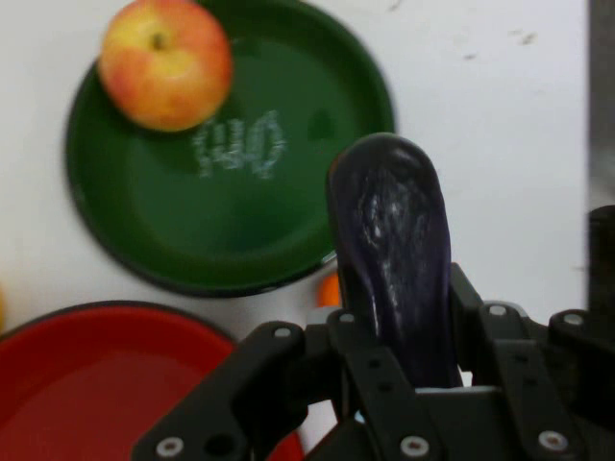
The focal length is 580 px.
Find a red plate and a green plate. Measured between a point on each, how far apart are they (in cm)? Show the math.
Red plate: pixel (94, 374), depth ≈ 36.4 cm
Green plate: pixel (212, 210), depth ≈ 39.8 cm
Offset in the image plane ≈ 12.3 cm
Depth offset = 39.8 − 36.4 = 3.4 cm
Distance = √(offset in the image plane² + depth offset²) = √(12.3² + 3.4²) = 12.8 cm
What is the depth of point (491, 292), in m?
0.387
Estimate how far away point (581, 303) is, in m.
0.386
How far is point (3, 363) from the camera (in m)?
0.346
